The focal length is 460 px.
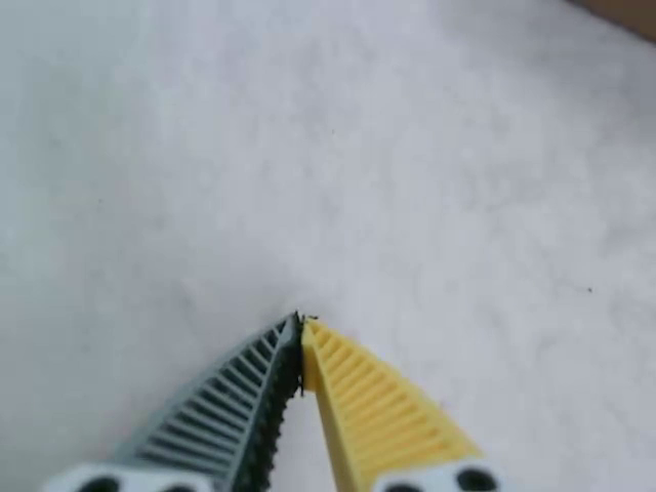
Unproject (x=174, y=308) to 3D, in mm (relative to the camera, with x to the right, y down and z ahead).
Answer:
(-46, 18, 139)

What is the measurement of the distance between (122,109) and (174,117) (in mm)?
17

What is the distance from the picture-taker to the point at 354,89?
0.146m

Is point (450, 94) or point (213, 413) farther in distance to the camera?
point (450, 94)

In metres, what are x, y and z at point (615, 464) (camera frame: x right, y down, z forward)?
(0.081, 0.062, 0.131)

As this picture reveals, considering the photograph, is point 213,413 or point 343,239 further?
point 343,239

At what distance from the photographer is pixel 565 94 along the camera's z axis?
5.67 inches

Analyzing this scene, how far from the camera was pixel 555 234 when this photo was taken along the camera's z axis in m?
0.139

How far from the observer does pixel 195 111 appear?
14.7cm

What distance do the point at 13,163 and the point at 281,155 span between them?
0.277 ft

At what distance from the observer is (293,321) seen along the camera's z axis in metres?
0.129

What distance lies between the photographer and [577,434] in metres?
0.132

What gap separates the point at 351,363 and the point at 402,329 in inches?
1.26

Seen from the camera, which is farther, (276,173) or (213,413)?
(276,173)

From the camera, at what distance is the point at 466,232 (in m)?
0.140

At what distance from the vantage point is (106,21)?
151 millimetres

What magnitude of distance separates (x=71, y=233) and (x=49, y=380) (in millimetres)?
44

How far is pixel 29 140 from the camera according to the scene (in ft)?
0.481

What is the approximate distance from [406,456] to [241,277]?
0.248 feet

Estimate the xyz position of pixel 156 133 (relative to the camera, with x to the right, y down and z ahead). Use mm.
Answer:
(-54, -36, 146)

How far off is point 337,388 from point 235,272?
5.5 cm
